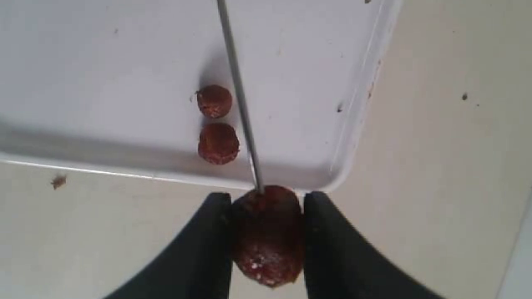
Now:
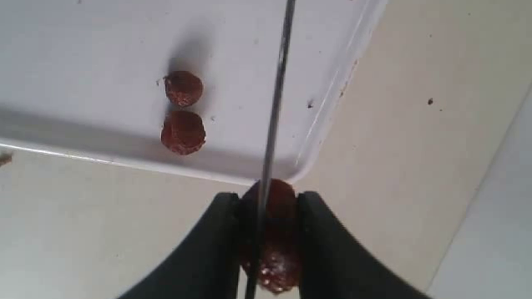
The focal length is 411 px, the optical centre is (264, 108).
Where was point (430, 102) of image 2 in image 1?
[464, 97]
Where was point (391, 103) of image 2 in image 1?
[422, 101]
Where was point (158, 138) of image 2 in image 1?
[195, 150]
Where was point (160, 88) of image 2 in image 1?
[193, 103]
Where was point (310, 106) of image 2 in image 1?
[339, 110]
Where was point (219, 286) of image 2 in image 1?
on the gripper
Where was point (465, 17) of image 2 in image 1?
[486, 8]
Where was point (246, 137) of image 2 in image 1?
[279, 146]
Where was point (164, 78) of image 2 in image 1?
[196, 93]
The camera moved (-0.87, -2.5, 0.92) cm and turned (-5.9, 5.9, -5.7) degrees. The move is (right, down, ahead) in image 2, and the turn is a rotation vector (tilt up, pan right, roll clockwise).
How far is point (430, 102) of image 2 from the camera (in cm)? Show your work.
Match in image 1: (464, 97)
Lens distortion: small
With the camera's turn undone = (464, 97) rotated by (5.9, -5.9, 5.7) degrees = (417, 73)
Disparity in y = 73 − 102 = -29 px
Pixels from centre = 73 − 108 = -35 px
Depth = (focal length × move down − pixels from centre × move ahead) / disparity = (411 × (-2.5) − (-35) × 0.92) / (-29) = (-1027.5 − (-32.2)) / (-29) = -995.3 / (-29) = 34.3 cm
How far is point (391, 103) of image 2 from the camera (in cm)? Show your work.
Match in image 1: (422, 101)
Lens distortion: small
With the camera's turn undone = (422, 101) rotated by (5.9, -5.9, 5.7) degrees = (378, 73)
Disparity in y = 73 − 103 = -30 px
Pixels from centre = 73 − 108 = -35 px
Depth = (focal length × move down − pixels from centre × move ahead) / disparity = (411 × (-2.5) − (-35) × 0.92) / (-30) = (-1027.5 − (-32.2)) / (-30) = -995.3 / (-30) = 33.2 cm
